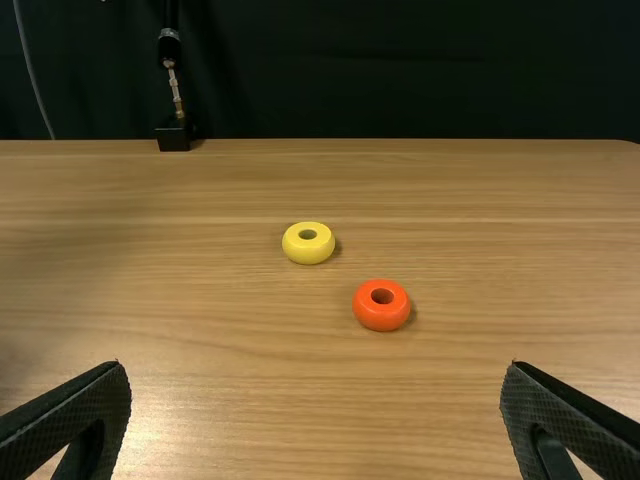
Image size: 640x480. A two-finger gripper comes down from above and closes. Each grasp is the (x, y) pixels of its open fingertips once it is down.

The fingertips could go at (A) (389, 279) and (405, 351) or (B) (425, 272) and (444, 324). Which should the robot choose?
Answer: A

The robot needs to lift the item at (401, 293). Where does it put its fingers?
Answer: [[339, 305], [422, 318]]

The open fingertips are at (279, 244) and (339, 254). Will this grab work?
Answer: Yes

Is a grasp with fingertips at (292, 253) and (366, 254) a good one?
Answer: No

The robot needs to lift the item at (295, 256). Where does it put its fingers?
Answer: [[271, 250], [344, 248]]

